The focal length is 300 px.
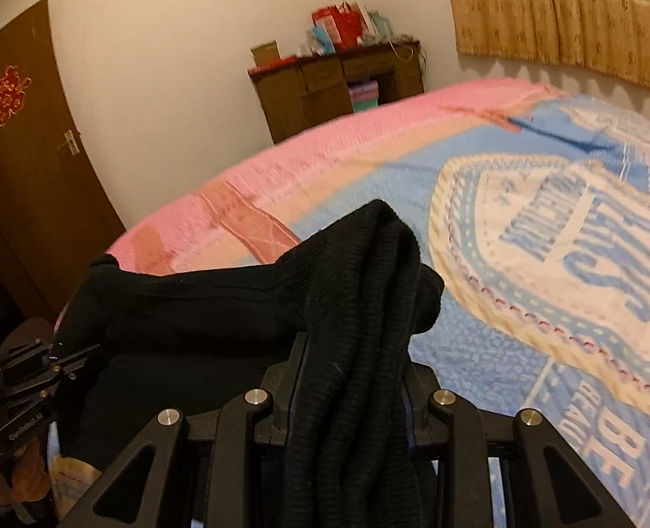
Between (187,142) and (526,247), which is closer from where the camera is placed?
(526,247)

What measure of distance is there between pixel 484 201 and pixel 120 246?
0.50 meters

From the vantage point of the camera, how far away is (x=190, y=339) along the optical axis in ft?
0.46

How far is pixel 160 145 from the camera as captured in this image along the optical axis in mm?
1615

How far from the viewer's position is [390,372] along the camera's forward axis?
8.4 cm

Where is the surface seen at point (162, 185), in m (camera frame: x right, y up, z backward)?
(-1.118, 0.528, -1.744)

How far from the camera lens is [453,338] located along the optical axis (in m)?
0.17

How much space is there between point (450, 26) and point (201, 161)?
2031 mm

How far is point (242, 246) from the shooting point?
287 millimetres

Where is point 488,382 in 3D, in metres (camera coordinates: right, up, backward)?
(0.091, -0.068, -0.139)

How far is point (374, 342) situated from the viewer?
8.8cm

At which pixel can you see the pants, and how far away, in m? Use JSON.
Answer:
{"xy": [358, 318], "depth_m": 0.091}

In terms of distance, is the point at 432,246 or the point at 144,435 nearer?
the point at 144,435

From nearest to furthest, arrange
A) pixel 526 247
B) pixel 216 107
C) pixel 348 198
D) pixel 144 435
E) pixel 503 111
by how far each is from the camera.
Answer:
1. pixel 144 435
2. pixel 526 247
3. pixel 348 198
4. pixel 503 111
5. pixel 216 107

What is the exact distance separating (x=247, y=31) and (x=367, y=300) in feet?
7.43

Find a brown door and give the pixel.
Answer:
(22, 164)

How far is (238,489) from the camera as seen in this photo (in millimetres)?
45

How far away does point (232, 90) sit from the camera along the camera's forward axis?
5.627 ft

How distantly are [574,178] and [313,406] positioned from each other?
1.229 feet
